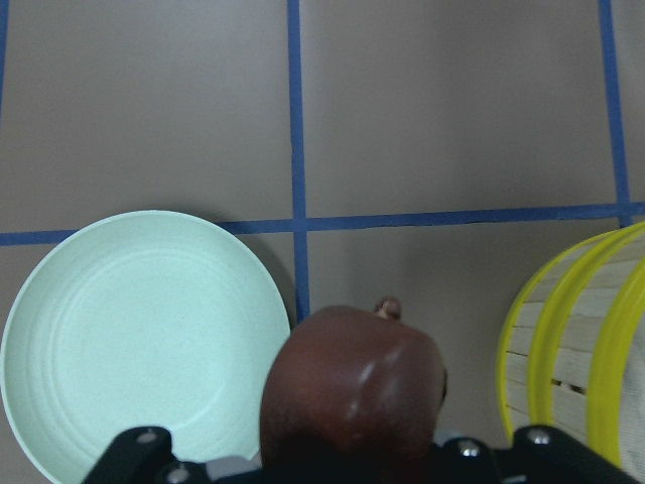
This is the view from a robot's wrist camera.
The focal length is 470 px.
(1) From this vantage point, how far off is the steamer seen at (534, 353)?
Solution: 279 millimeters.
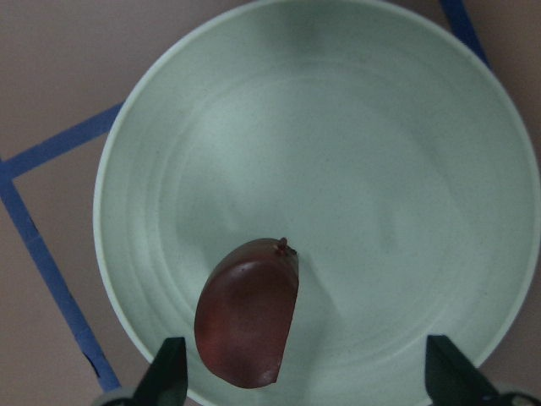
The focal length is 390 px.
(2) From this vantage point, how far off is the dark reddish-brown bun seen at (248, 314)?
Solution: 161 millimeters.
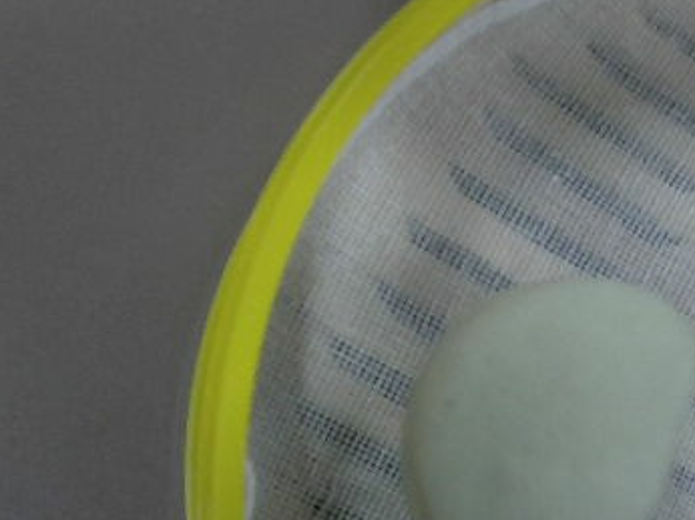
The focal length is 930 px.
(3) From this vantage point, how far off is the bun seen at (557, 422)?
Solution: 160 millimeters.
